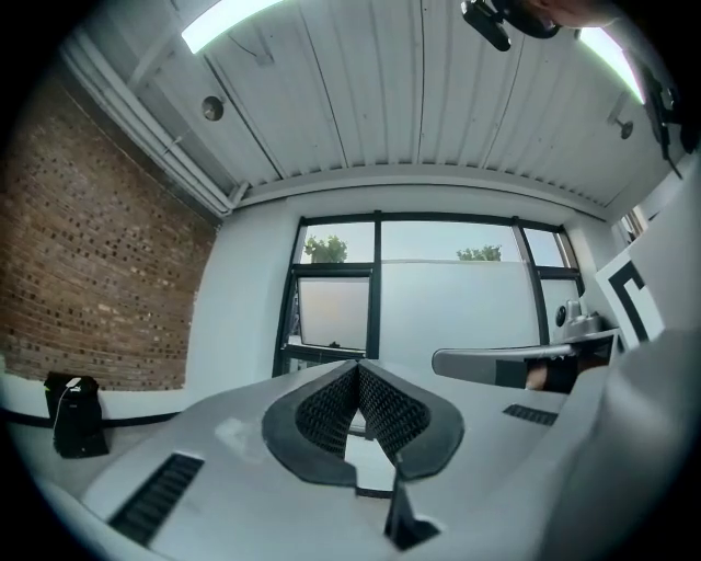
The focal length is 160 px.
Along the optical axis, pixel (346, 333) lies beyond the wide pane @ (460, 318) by 0.43 m.
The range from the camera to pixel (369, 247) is 1.72 m.
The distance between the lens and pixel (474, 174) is 1.26 m.
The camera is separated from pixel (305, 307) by 1.78 m.
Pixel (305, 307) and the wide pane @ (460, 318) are 1.56 m apart.
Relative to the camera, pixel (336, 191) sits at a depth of 1.63 m.
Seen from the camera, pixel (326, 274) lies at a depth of 1.61 m.
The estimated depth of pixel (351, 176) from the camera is 1.49 m.
